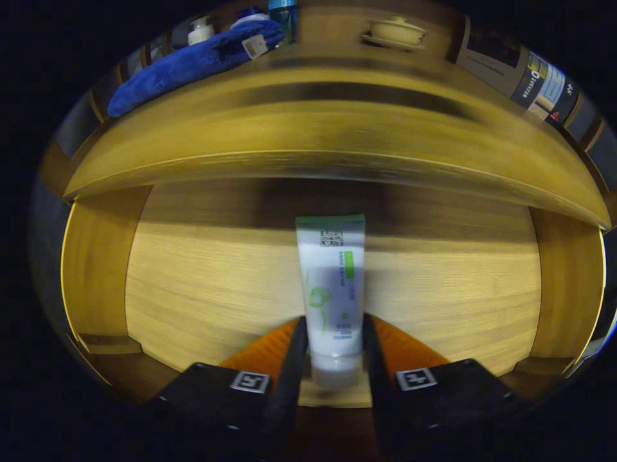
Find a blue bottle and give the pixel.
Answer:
(283, 16)

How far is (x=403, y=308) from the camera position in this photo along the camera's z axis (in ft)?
0.461

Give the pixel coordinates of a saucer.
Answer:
[393,43]

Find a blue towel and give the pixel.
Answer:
[194,64]

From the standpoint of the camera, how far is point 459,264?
14.4cm

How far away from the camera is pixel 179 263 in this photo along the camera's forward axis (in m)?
0.171

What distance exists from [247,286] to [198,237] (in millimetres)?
70

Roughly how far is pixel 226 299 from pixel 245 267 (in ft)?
0.118

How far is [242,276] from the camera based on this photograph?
0.161m

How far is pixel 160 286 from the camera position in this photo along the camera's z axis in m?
0.166

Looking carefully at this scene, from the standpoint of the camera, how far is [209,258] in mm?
169

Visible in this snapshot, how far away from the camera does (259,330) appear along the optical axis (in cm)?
14.8

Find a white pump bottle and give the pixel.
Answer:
[200, 31]

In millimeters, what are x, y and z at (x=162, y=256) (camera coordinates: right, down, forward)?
(-149, 27, 175)

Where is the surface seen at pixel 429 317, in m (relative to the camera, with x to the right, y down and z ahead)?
(0.095, 0.081, 0.135)

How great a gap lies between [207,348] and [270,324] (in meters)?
0.074

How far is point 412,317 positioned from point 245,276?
13.9cm

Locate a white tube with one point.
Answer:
(332,289)

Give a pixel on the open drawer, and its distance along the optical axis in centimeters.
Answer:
[207,289], 16.1 centimeters

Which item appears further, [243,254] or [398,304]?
[243,254]

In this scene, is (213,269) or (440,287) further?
(213,269)

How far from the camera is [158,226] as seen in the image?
7.34 inches
